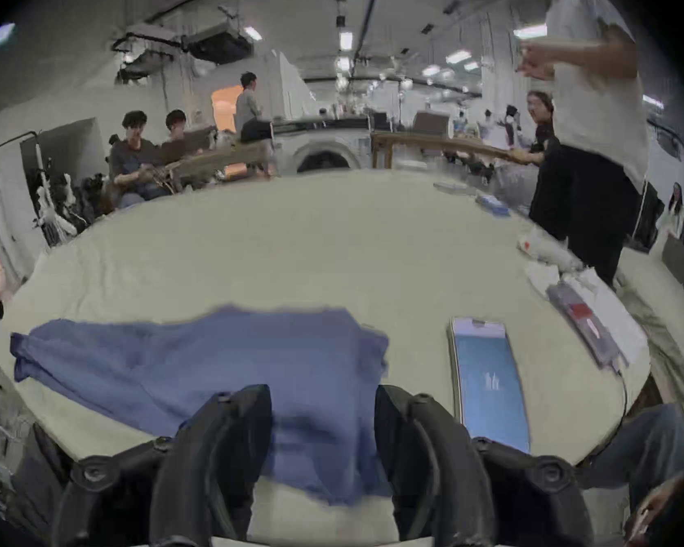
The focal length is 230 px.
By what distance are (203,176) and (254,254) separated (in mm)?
2020

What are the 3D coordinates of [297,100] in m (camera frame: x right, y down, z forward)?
(-1.219, -5.282, 5.711)

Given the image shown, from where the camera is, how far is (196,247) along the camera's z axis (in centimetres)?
41.6

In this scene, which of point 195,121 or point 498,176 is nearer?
point 498,176

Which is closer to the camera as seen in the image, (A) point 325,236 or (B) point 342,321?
(B) point 342,321

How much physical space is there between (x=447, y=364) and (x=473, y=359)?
0.089 ft

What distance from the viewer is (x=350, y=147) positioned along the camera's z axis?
126.8 cm

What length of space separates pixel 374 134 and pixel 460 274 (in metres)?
1.225

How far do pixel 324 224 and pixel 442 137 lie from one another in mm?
1239

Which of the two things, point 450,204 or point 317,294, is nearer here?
point 317,294

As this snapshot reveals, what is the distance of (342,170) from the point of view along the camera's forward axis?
136.9 centimetres

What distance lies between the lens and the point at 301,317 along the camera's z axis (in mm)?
238

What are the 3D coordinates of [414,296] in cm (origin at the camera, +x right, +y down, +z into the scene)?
(9.1, 2.8, 28.4)

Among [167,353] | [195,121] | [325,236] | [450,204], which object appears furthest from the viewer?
[195,121]

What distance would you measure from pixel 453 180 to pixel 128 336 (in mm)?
1161

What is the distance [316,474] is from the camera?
0.340 ft

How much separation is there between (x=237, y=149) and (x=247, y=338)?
4.475 ft

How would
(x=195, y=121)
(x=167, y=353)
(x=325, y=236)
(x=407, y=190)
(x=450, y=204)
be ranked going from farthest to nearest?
1. (x=195, y=121)
2. (x=407, y=190)
3. (x=450, y=204)
4. (x=325, y=236)
5. (x=167, y=353)

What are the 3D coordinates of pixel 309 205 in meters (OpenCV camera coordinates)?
(-0.083, -0.179, 0.588)

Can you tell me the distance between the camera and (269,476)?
10.3cm

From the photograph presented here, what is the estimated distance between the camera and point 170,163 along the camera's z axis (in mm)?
1249

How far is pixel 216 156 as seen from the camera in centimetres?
119.0

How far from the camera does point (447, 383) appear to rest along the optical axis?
0.603 feet
